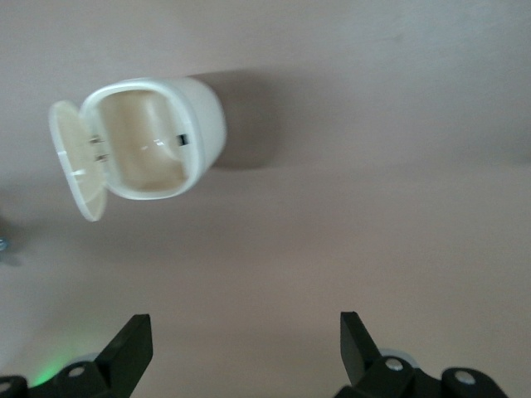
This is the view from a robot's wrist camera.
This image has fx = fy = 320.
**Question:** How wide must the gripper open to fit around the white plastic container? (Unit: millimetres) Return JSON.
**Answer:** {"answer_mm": 131}

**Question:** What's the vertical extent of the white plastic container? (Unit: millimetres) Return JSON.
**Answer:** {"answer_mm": 217}

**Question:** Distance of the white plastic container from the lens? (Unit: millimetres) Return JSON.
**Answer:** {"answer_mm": 406}

